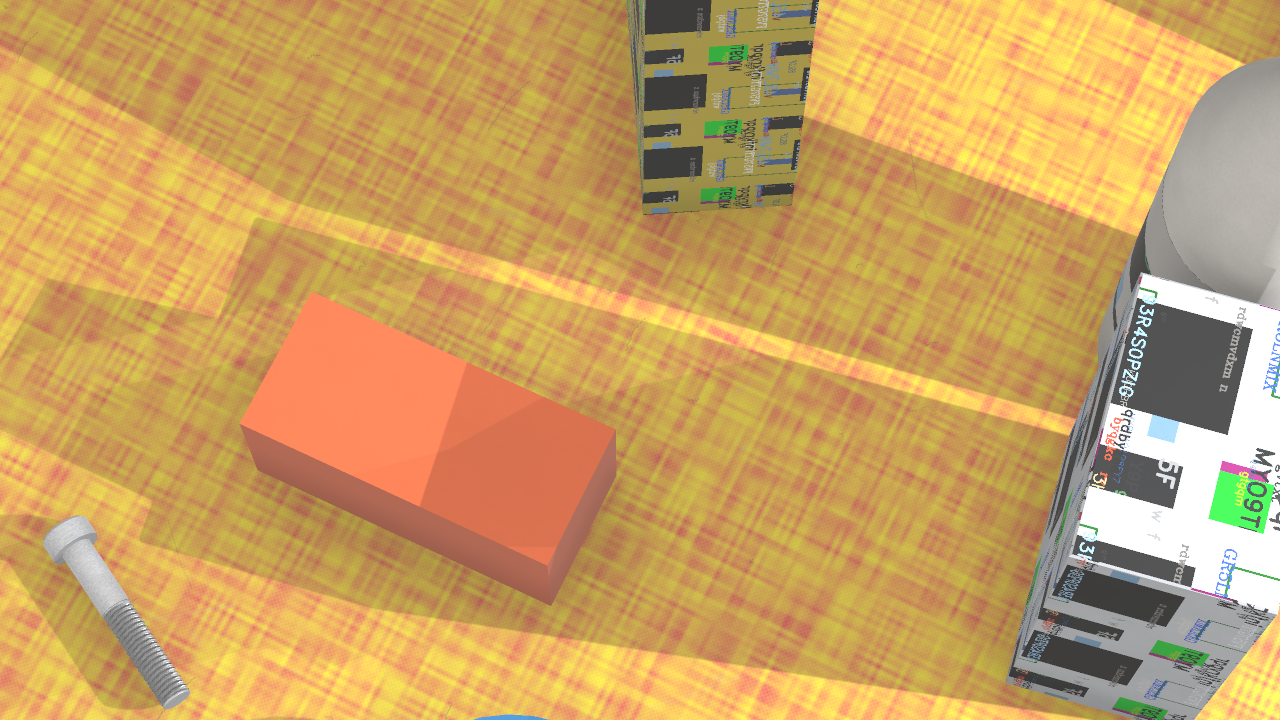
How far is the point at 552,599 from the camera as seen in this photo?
44.11 inches

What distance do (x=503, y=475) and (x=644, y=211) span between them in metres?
0.142

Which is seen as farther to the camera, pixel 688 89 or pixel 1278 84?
pixel 688 89

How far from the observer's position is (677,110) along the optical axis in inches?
42.71

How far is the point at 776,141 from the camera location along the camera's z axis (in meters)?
1.118

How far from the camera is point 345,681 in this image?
1.115 m

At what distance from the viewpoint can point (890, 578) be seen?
1128 millimetres

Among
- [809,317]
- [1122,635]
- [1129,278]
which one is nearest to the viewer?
[1122,635]

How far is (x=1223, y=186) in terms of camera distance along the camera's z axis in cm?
96.4

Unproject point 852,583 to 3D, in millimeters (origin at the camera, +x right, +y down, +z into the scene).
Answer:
(79, 83, 1128)

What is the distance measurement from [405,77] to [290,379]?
15.9cm

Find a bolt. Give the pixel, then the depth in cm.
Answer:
(115,607), 110.9 cm

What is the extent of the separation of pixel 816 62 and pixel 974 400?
15.2 cm

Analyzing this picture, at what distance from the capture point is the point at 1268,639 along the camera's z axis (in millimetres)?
1121

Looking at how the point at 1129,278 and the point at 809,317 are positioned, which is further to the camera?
the point at 809,317

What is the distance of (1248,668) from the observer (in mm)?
1118

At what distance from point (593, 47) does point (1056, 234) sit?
0.196 meters

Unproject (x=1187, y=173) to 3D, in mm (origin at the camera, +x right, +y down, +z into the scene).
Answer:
(176, -60, 979)
